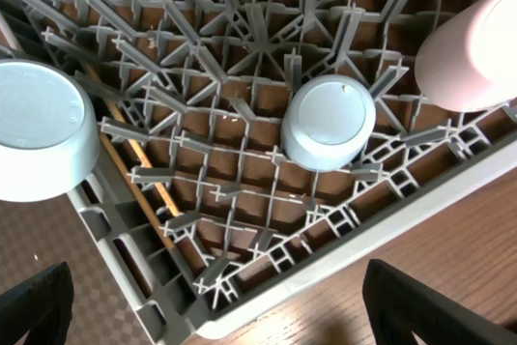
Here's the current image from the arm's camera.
In the wrist camera image, what side-to-side and up-down translation aligns the tool tip with the white bowl near x=17, y=139?
14.5 centimetres left, 0.0 centimetres up

Along the gripper's pointing direction, how far is the fingertip plane from the white bowl near x=17, y=139?
13.9 centimetres

Compute the distance from the fingertips to the pinkish cup near x=473, y=67.
19.5 centimetres

